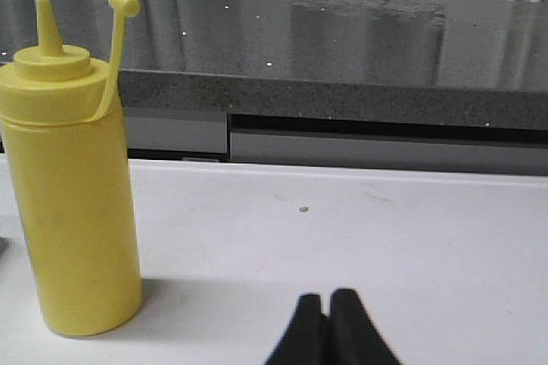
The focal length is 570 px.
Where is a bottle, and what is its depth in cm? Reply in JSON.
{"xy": [60, 113], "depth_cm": 29.6}
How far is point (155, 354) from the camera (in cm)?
35.1
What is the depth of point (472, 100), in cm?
55.9
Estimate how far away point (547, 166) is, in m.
0.609
